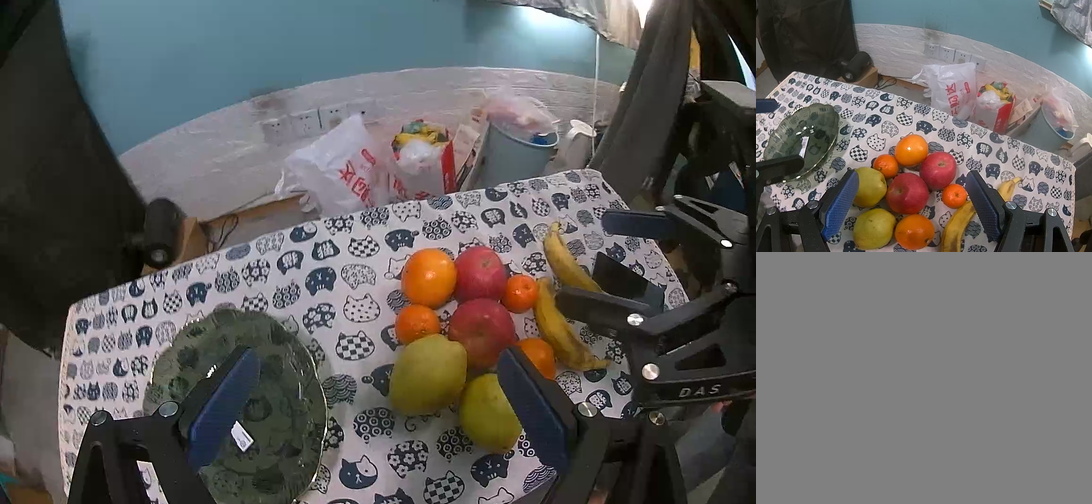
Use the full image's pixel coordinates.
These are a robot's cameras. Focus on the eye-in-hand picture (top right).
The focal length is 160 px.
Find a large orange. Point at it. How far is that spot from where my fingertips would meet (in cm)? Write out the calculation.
Where the fingertips would meet: at (914, 174), depth ≈ 12.9 cm
Large orange: at (911, 150), depth ≈ 28.8 cm
Ahead = object depth − fingertip depth = 28.8 − 12.9 = 15.9 cm
Right of the fingertips ≈ -0.3 cm
Down from the fingertips ≈ -0.1 cm
Total distance = √(ahead² + right² + down²) = √(15.9² + (-0.3)² + (-0.1)²) = 15.9 cm
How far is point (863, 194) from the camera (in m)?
0.23
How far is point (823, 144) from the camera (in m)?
0.36
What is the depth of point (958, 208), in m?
0.26
